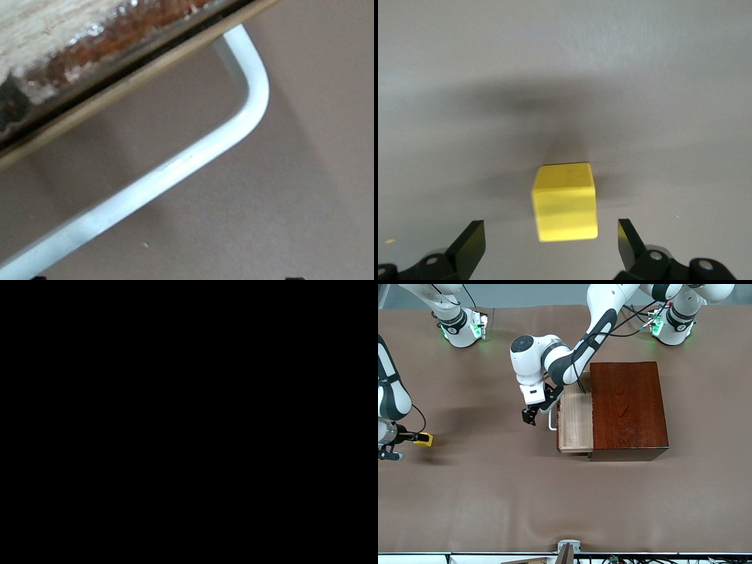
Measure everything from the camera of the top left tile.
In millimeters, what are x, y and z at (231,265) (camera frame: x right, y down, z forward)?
(29, 83, 266)

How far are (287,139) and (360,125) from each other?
0.058 meters

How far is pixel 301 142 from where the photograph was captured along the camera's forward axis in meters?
0.279

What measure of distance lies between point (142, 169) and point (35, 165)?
0.066 meters

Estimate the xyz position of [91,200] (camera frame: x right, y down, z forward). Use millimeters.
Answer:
(-60, 38, 253)

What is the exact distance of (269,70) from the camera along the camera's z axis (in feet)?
0.914

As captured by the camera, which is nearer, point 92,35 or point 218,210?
point 92,35

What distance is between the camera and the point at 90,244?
0.826 feet

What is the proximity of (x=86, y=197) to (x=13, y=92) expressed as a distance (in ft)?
0.546

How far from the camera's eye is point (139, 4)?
99mm

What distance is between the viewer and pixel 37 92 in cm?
9.6

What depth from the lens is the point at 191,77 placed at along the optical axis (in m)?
0.269

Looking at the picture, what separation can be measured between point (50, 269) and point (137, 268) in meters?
0.054

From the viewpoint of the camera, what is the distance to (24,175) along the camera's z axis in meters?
0.248

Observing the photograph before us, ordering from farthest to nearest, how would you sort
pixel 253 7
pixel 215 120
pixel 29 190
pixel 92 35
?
1. pixel 215 120
2. pixel 29 190
3. pixel 253 7
4. pixel 92 35

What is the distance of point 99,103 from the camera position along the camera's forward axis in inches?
4.87

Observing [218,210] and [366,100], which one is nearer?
[218,210]

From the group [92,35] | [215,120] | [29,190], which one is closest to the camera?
[92,35]

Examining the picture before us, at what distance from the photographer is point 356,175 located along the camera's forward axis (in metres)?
0.285

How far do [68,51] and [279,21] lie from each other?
8.51 inches

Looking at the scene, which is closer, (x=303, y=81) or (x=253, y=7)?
(x=253, y=7)

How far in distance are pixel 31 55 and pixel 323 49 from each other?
0.236 m

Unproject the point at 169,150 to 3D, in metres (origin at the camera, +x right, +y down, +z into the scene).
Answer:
(-0.011, 0.007, 0.264)
